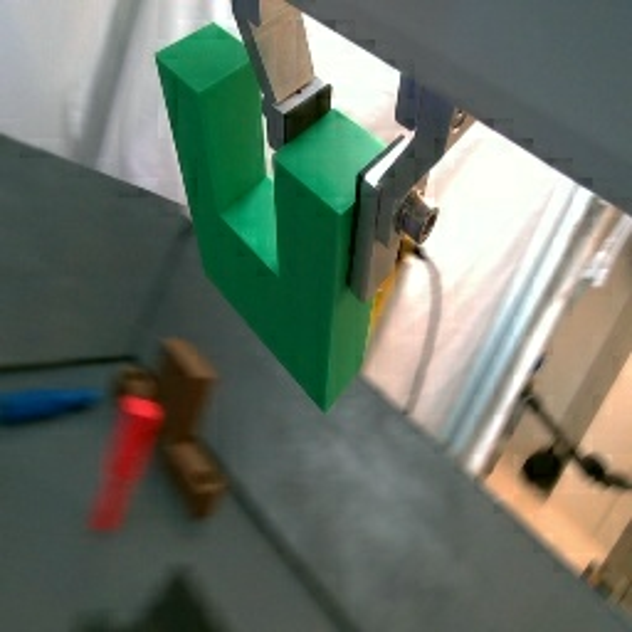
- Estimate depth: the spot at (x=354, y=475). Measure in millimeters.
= 486
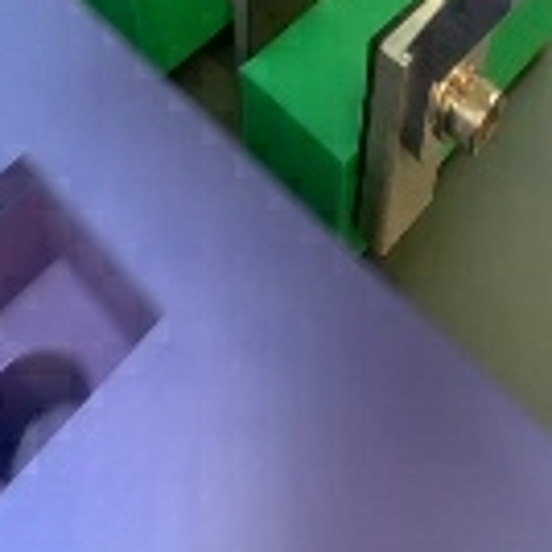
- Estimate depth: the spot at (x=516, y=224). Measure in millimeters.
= 162
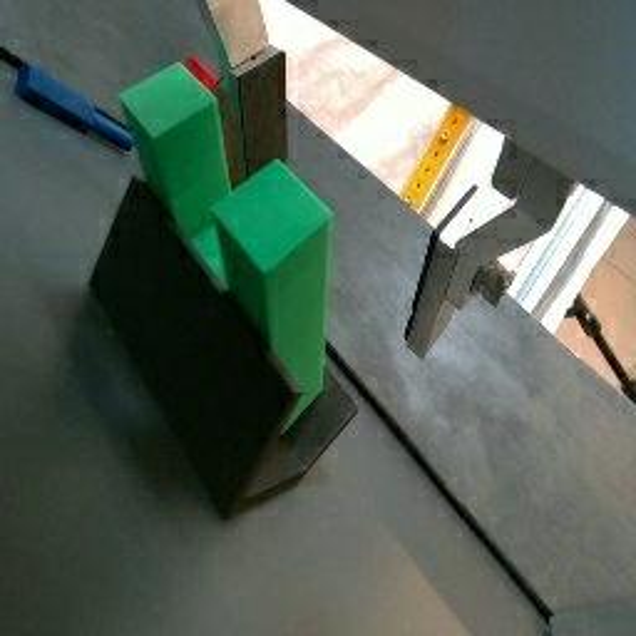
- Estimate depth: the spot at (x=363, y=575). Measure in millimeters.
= 182
